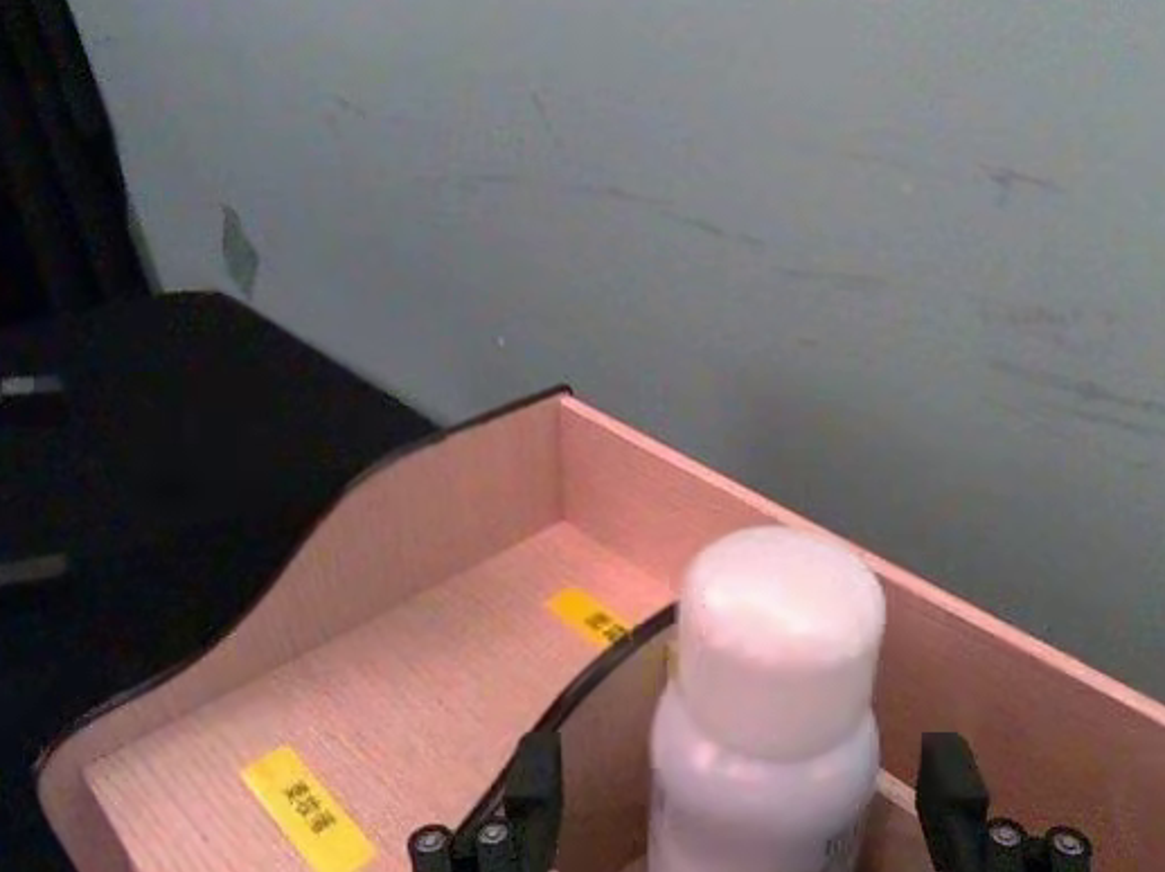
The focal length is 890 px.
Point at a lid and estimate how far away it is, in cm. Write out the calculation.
Location: (783, 604)
Edge pixels: (758, 753), (795, 531)
Span in the image = √((795 − 758)² + (753 − 531)²) = 225 px
Actual span ≈ 3.9 cm
Depth = focal length × actual span / span in the image = 890 × 3.9 / 225 = 15.4 cm
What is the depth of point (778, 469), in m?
0.39
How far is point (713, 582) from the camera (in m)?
0.15
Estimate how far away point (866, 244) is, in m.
0.32
